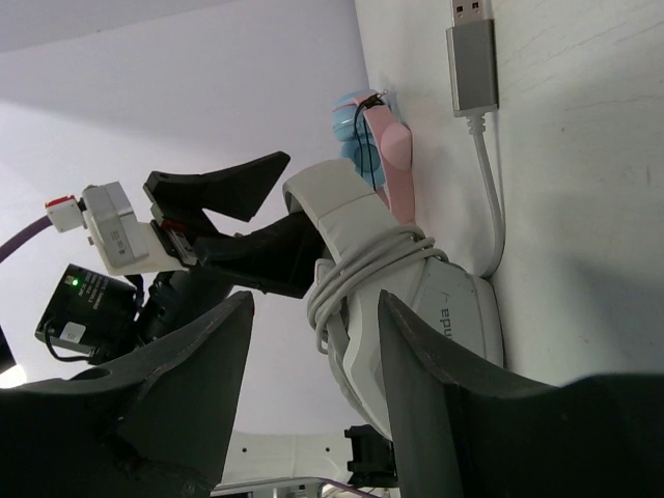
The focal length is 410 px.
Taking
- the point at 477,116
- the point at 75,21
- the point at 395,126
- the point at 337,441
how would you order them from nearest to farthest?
the point at 477,116
the point at 395,126
the point at 337,441
the point at 75,21

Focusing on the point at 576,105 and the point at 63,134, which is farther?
the point at 63,134

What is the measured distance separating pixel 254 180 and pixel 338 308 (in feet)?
0.653

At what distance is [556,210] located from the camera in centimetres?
13.7

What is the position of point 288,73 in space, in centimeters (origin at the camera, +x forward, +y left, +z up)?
(79.6, 8.6, 35.8)

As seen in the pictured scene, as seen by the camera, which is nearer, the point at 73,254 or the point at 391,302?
the point at 391,302

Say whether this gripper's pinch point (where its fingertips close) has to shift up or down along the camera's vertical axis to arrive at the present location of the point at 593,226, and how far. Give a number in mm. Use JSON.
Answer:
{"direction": "up", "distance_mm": 25}

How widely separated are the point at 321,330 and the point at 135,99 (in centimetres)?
79.4

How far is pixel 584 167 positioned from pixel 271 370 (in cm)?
90.8

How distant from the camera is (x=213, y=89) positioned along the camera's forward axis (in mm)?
809

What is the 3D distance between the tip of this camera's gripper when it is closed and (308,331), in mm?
794

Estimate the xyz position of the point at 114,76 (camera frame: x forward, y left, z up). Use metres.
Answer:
(0.808, 0.438, 0.360)

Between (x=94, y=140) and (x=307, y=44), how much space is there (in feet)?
1.583

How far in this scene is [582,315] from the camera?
13.2 cm

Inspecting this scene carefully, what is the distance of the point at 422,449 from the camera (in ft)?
0.265

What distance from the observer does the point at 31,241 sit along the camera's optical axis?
0.899m

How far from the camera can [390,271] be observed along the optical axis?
0.213m

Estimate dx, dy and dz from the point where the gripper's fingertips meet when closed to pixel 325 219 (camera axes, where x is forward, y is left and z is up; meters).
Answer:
(0.078, -0.002, 0.036)

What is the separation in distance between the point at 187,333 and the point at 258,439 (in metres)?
0.564

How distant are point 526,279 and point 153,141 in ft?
2.759

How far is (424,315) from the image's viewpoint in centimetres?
20.6

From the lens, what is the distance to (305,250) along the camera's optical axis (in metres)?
0.315

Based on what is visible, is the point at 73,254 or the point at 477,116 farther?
the point at 73,254

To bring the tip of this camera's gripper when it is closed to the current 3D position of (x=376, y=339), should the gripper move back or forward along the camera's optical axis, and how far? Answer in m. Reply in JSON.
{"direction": "forward", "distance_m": 0.059}

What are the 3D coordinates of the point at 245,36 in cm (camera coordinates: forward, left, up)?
(78.3, 16.9, 42.4)

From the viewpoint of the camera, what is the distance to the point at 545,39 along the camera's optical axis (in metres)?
0.125

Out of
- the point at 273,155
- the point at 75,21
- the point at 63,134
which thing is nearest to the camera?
the point at 273,155
